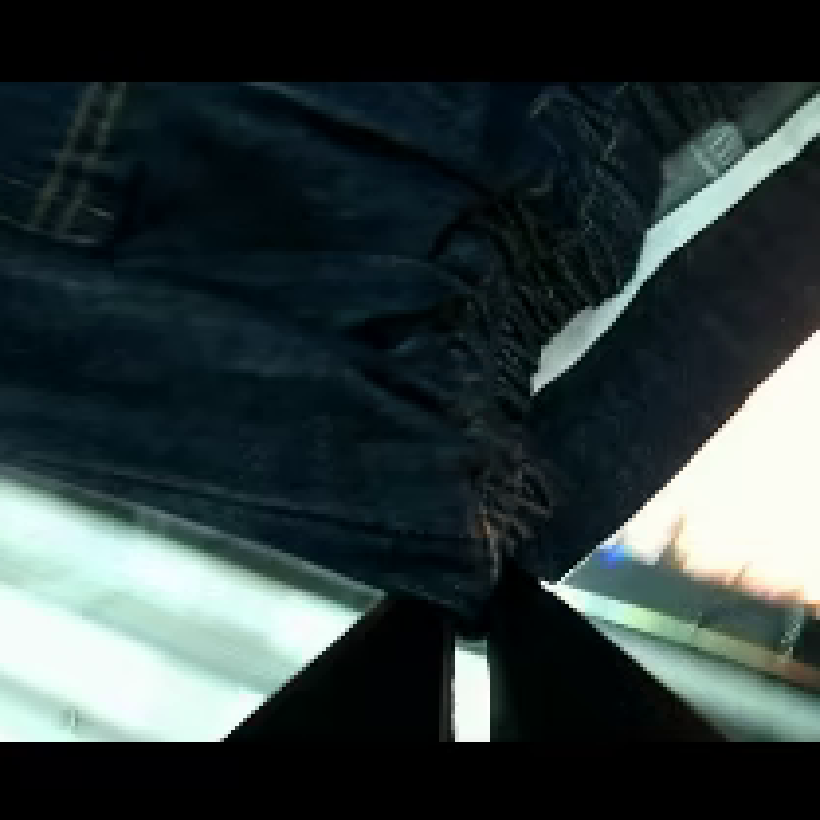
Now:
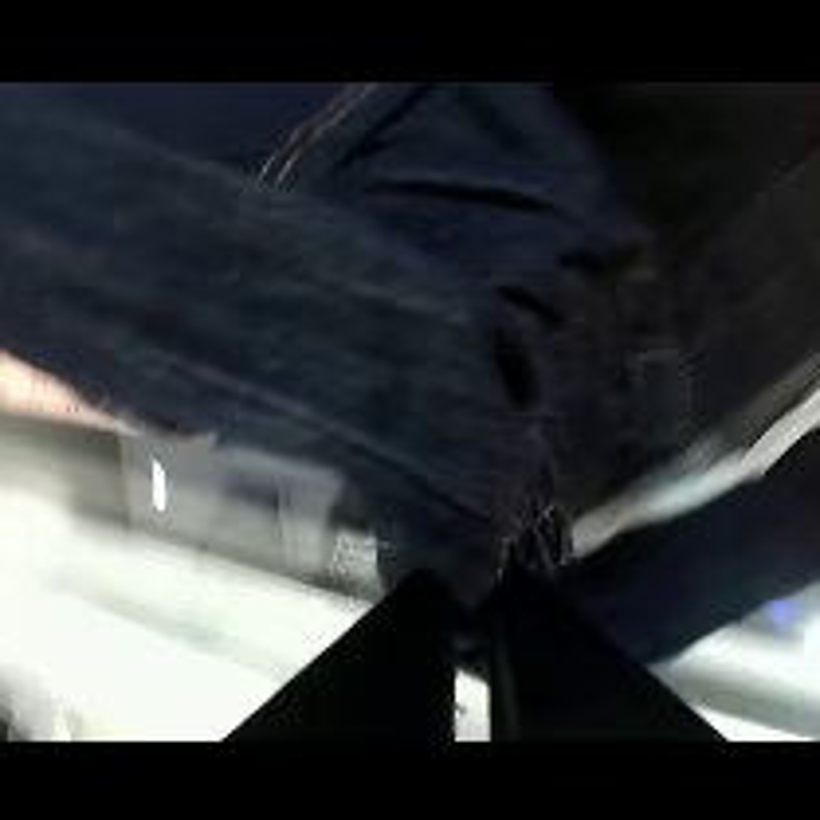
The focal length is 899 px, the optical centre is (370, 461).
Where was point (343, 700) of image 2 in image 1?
on the gripper
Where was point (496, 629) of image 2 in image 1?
on the gripper
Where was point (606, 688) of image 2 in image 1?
on the gripper
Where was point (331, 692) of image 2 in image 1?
on the gripper
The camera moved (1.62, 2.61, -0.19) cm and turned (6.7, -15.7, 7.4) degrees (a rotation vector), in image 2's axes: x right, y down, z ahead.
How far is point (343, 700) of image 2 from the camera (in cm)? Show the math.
Same point in image 1: it moves with the camera, so can't triangulate
Estimated depth ~ 10.6 cm
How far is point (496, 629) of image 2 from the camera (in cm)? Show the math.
Same point in image 1: it moves with the camera, so can't triangulate
Estimated depth ~ 13.9 cm
